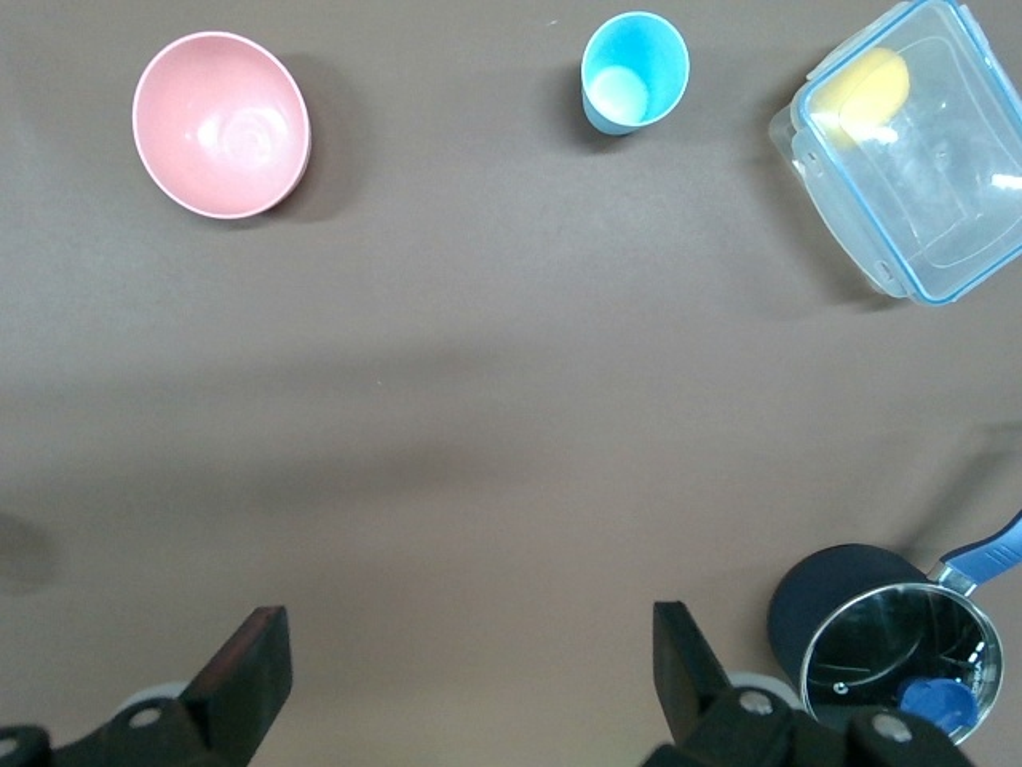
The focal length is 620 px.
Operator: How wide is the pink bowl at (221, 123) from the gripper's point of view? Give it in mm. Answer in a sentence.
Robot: The width across the pink bowl at (221, 123) works out to 133 mm.
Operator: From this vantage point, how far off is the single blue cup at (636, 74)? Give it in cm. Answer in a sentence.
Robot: The single blue cup at (636, 74) appears at a camera distance of 50.6 cm.
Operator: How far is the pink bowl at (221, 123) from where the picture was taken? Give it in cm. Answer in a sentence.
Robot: The camera is separated from the pink bowl at (221, 123) by 50.3 cm.
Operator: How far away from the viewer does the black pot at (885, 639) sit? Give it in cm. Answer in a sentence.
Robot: In this image, the depth of the black pot at (885, 639) is roughly 57.1 cm.
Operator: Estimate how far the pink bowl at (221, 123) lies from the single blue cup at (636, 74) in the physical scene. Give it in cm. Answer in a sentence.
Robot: Taking depth into account, the single blue cup at (636, 74) and the pink bowl at (221, 123) are 34.4 cm apart.
